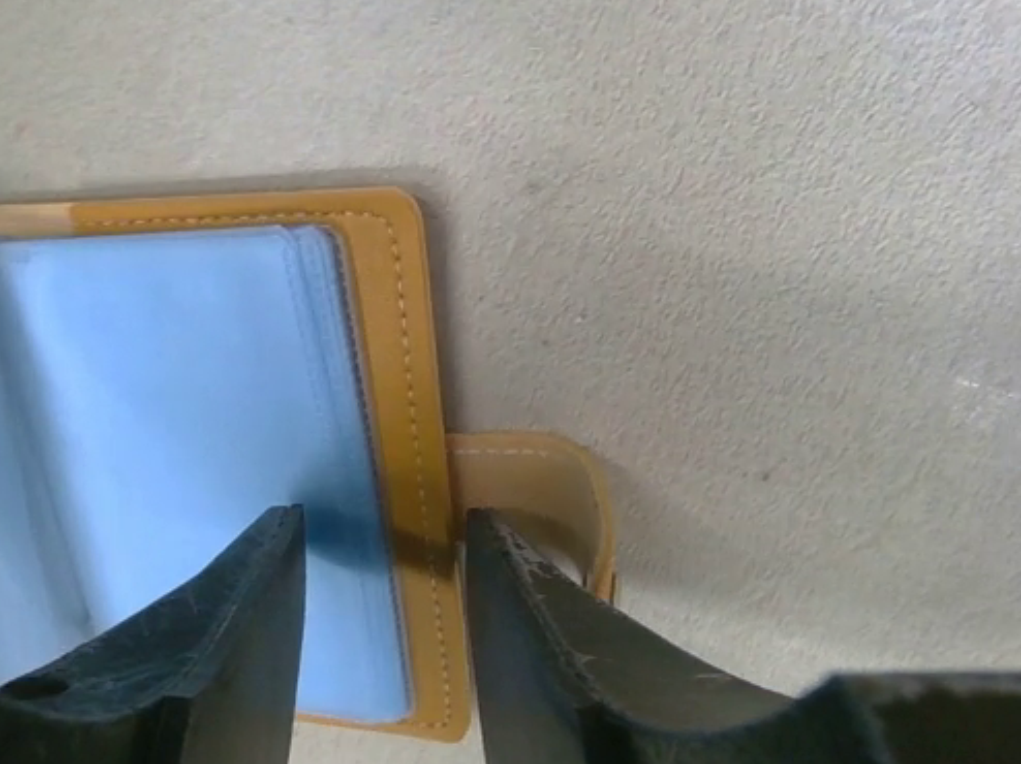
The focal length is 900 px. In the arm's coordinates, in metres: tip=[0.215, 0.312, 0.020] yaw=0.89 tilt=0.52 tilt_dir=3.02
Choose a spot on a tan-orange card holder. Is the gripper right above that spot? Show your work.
Tan-orange card holder: at (523, 471)
Where the gripper would land: (395, 522)
Offset right in the picture ~ 0.020 m
Offset up in the picture ~ 0.011 m
Picture right, in the arm's axes = (cos(yaw), sin(yaw)) = (cos(0.89), sin(0.89)) = (0.629, 0.777)
Picture up, in the arm's axes = (-sin(yaw), cos(yaw)) = (-0.777, 0.629)
Move = offset right * picture right + offset up * picture up = 0.020 * (0.629, 0.777) + 0.011 * (-0.777, 0.629) = (0.004, 0.022) m
New position = tip + move = (0.215, 0.312) + (0.004, 0.022) = (0.219, 0.334) m
Length of the move = sqrt(0.004**2 + 0.022**2) = 0.022 m
Lined up (within 0.02 m)? 0.022 >= 0.02, so no
